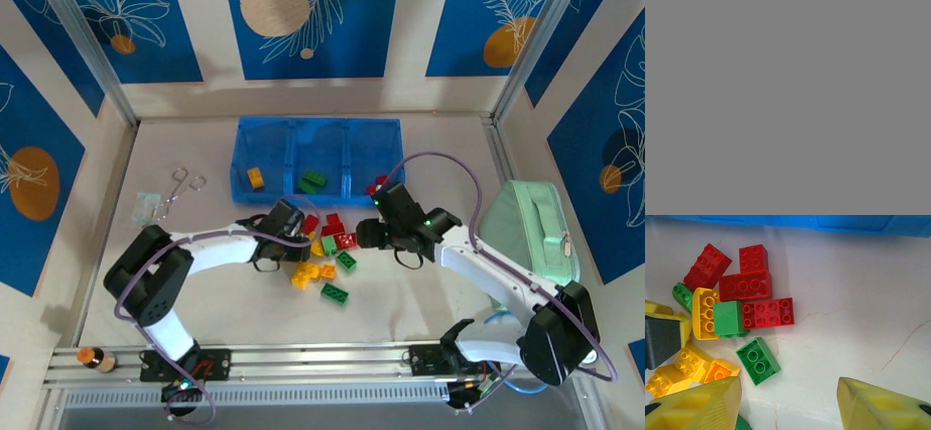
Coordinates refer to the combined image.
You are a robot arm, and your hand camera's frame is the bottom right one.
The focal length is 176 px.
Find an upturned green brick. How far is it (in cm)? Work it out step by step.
Pixel: (757, 361)
Edges: (748, 343), (768, 377)
Size in the image = √((768 − 748)² + (377 − 343)²) = 39 px
Physical size ≈ 4.7 cm
Depth = focal length × physical size / size in the image = 176 × 4.7 / 39 = 21.2 cm
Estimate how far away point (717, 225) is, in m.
0.250
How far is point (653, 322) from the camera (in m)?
0.170
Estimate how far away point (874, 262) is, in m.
0.202
